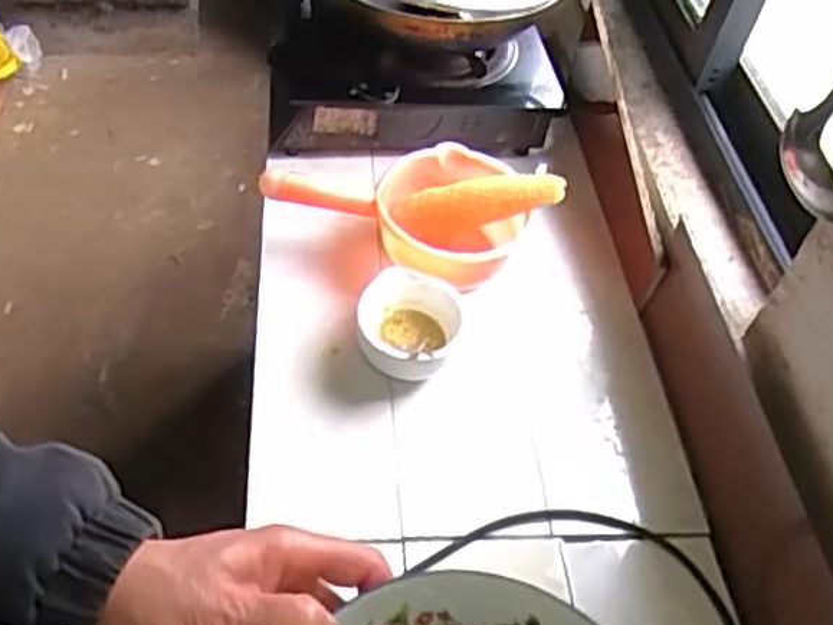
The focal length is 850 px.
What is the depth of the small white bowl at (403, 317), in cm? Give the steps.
Opposite edges: (403, 267), (403, 382)
Physical size ~ 12.1 cm
Apparent size = 382 - 267 = 115 px
Distance = focal length * physical size / apparent size = 850 * 12.1 / 115 = 89.4 cm
